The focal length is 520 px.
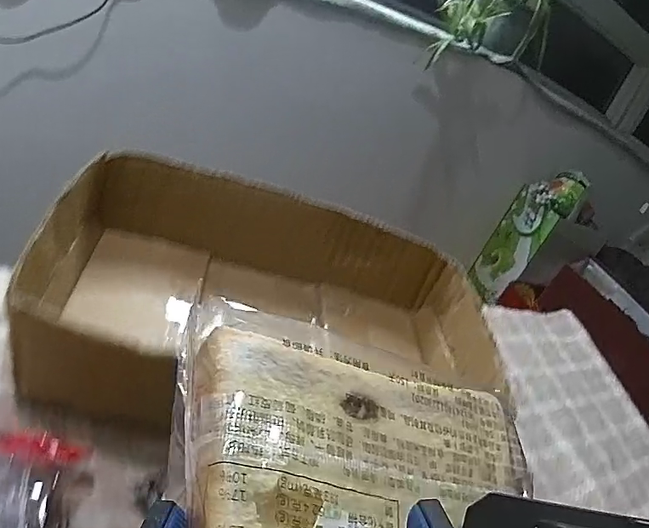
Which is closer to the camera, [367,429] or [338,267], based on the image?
[367,429]

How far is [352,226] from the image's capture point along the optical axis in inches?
14.80

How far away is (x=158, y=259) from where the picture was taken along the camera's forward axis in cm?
34.4

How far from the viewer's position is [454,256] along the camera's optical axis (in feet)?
3.46

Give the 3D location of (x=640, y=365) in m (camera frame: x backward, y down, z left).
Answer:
(-0.798, 0.151, -0.565)

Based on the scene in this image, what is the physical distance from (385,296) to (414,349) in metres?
0.05

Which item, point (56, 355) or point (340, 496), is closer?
point (340, 496)

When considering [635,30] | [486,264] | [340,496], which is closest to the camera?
[340,496]

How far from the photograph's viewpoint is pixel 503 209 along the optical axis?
101.6 cm

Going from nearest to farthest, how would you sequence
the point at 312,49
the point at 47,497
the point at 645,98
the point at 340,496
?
the point at 340,496 → the point at 47,497 → the point at 312,49 → the point at 645,98

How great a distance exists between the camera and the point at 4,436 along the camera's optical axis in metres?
0.19

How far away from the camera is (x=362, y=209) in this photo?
893 millimetres

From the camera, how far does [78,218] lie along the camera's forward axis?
298 millimetres

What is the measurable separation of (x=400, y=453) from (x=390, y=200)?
79.0 cm

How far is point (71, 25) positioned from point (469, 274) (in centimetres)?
87.9

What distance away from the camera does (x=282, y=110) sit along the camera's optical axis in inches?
28.77

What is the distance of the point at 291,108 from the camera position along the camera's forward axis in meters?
0.73

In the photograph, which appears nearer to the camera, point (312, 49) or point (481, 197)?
point (312, 49)

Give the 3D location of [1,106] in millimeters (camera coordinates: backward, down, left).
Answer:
(-567, -226, 406)

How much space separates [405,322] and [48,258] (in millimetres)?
259

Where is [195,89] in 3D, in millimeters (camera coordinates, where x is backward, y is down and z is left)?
(-665, -240, 167)

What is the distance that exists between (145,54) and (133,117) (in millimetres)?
89

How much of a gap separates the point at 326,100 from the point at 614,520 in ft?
2.32
